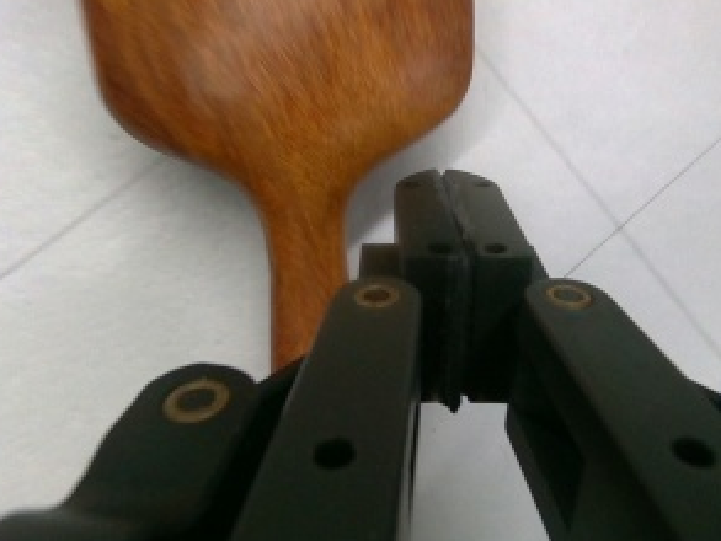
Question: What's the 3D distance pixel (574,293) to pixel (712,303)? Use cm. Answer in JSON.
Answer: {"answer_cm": 9.6}

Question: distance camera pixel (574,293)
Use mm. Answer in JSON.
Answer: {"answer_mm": 81}

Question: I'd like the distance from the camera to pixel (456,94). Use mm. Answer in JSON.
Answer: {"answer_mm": 118}

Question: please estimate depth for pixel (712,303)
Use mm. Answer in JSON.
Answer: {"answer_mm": 147}

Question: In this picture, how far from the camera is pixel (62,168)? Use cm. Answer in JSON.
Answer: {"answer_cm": 14.2}

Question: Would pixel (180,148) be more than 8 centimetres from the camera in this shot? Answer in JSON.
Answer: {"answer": true}

